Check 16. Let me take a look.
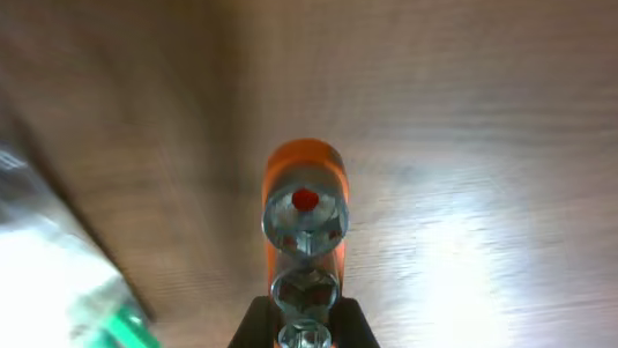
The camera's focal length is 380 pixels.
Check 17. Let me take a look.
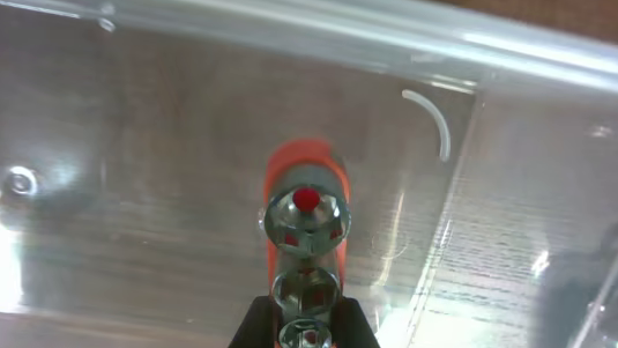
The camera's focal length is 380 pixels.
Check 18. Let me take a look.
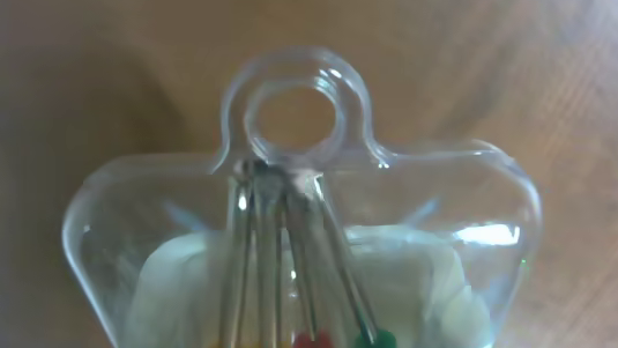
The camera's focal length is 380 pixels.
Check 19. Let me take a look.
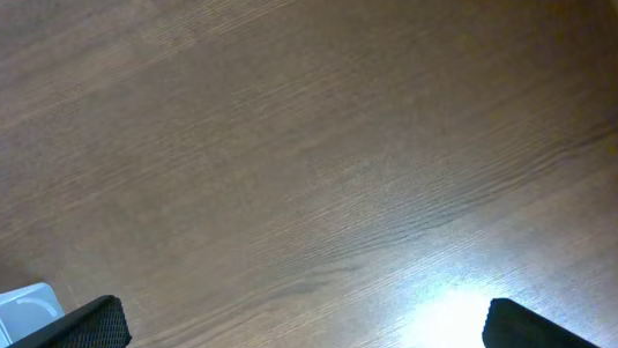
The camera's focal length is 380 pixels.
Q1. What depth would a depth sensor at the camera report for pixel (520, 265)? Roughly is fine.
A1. 0.40 m

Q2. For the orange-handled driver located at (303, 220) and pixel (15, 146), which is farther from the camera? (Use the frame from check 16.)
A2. Pixel (15, 146)

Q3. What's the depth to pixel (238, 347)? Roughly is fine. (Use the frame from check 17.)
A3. 0.07 m

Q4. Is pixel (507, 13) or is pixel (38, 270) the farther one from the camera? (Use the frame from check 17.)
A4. Pixel (38, 270)

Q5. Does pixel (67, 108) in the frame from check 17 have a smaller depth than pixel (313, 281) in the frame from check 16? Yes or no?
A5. No

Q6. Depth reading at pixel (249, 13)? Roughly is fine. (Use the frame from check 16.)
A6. 0.12 m

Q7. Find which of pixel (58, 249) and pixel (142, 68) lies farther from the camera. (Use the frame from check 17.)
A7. Pixel (58, 249)

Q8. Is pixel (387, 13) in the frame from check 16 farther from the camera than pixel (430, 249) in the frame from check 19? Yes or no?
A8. No

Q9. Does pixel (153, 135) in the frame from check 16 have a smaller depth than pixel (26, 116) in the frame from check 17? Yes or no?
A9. Yes

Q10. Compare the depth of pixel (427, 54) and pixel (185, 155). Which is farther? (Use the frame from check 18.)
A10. Pixel (185, 155)

